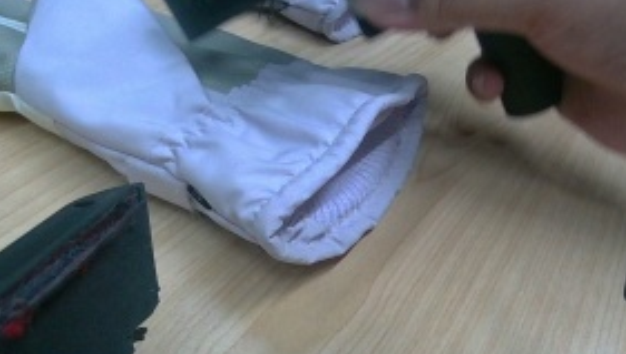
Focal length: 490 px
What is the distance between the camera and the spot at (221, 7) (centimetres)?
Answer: approximately 17.7 centimetres
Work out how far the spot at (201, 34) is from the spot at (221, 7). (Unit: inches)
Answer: approximately 0.5 inches
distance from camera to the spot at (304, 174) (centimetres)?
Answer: approximately 14.9 centimetres
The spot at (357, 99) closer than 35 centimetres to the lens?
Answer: yes
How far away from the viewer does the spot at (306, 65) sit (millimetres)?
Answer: approximately 203 millimetres
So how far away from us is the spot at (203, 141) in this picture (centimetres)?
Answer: approximately 16.3 centimetres
